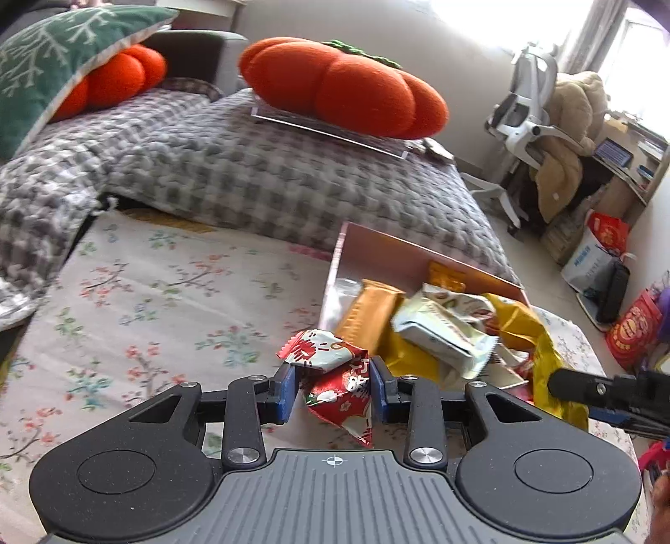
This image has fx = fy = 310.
Distance of point x=491, y=55 from the lens?
=> It's roughly 153.5 cm from the lens.
Can you see whether point x=545, y=188 or point x=557, y=128 is farther from the camera?
=> Point x=545, y=188 sits farther back.
If I'm looking through this camera, how far away is point x=395, y=373?
=> Depth: 22.3 cm.
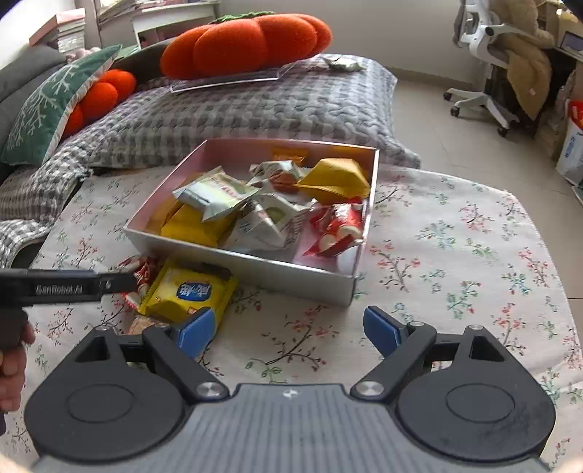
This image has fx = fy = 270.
Distance of point x=343, y=41 from the lens?
=> It's roughly 158.3 cm from the lens.
Can you see whether point x=382, y=434 or point x=290, y=219 is farther from the camera?
=> Point x=290, y=219 sits farther back.
If I'm looking through this camera, how far away is point x=425, y=107?
=> Depth: 133.7 cm.
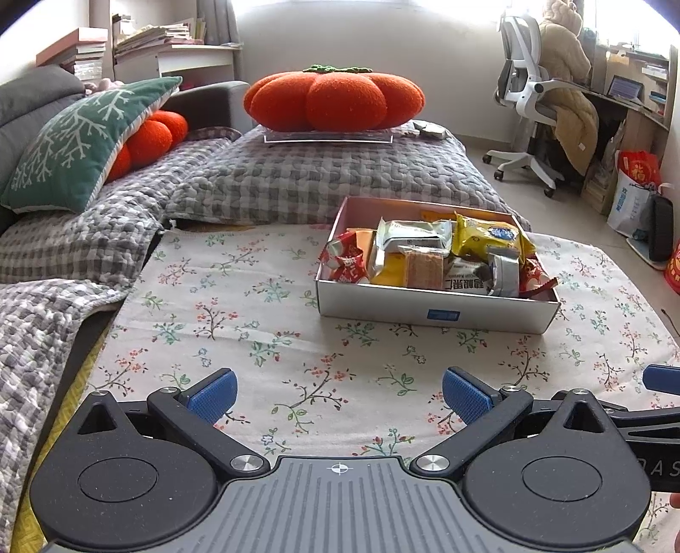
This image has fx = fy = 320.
Distance of point x=177, y=266 from the lens?
=> It's roughly 39.0 cm from the lens.
Can you see whether point x=151, y=463 or point x=258, y=58 is farther from the camera?
=> Point x=258, y=58 sits farther back.
If I'm looking through this camera, how far away is point x=495, y=163?
=> Depth: 178.4 cm.
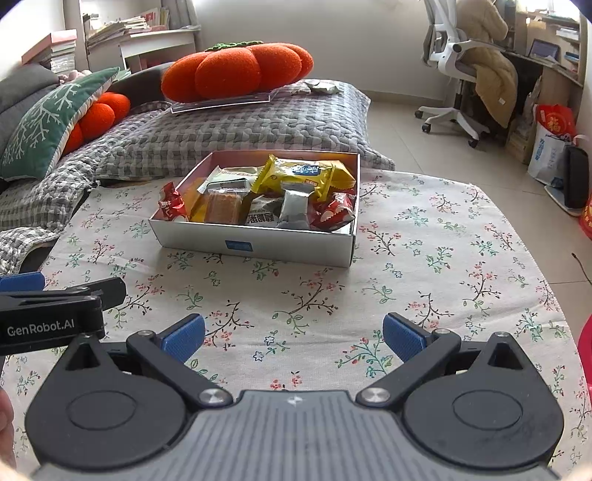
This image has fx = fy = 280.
Distance of point x=376, y=259 from the lens?
=> It's roughly 30.8 cm from the lens.
Can you see whether point x=267, y=269 or point x=342, y=90 is farther from the camera?
=> Point x=342, y=90 sits farther back.
If I'm looking through this camera, how far away is point x=417, y=165?
=> Depth: 117.5 cm.
